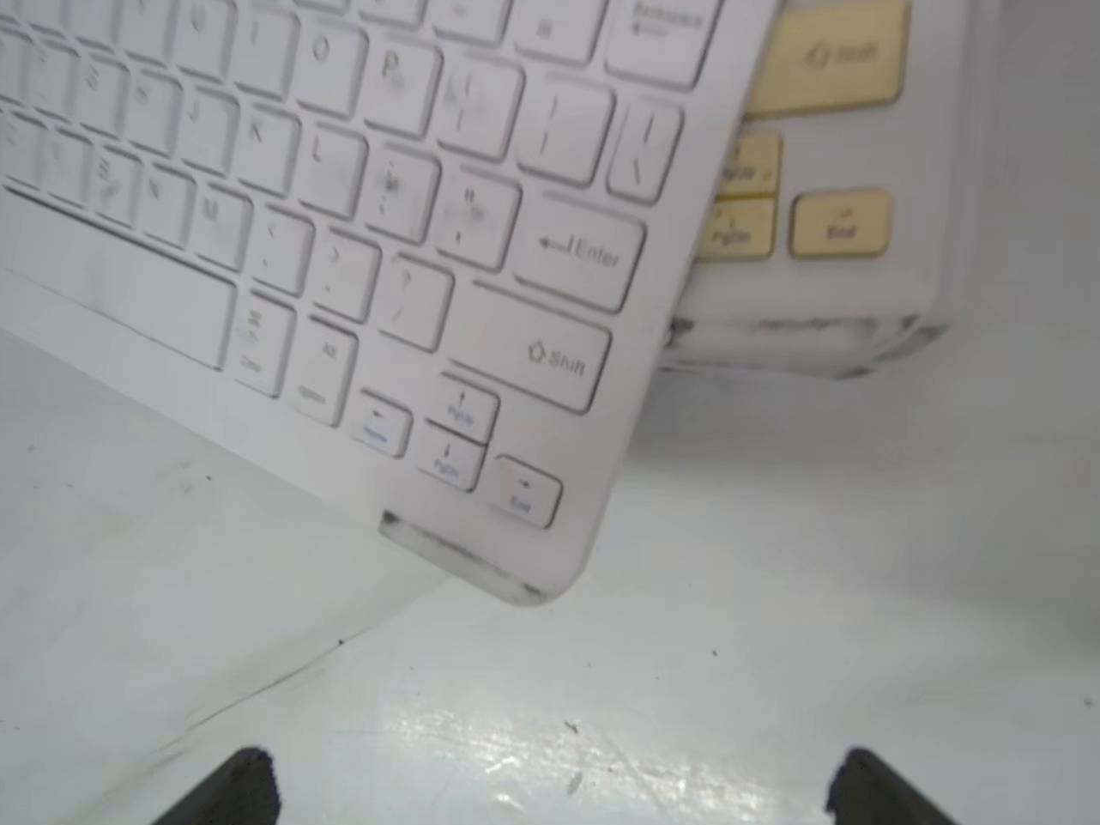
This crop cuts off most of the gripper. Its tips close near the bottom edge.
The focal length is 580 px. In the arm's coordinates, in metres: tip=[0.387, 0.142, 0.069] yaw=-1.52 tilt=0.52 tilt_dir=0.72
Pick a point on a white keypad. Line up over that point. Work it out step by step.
White keypad: at (280, 187)
Spot straight below the gripper: (626, 657)
Gap right in the picture ≈ -0.066 m
Gap up in the picture ≈ 0.101 m
Picture right, in the arm's axes = (cos(yaw), sin(yaw)) = (cos(-1.52), sin(-1.52)) = (0.051, -0.999)
Picture up, in the arm's axes = (-sin(yaw), cos(yaw)) = (0.999, 0.051)
Move = gap right × picture right + gap up × picture up = -0.066 × (0.051, -0.999) + 0.101 × (0.999, 0.051) = (0.098, 0.071) m
Target = tip + move = (0.387, 0.142) + (0.098, 0.071) = (0.485, 0.213) m
Distance to move = √(0.098² + 0.071²) = 0.121 m
Lined up before moving (within 0.02 m)? 0.121 ≥ 0.02, so no
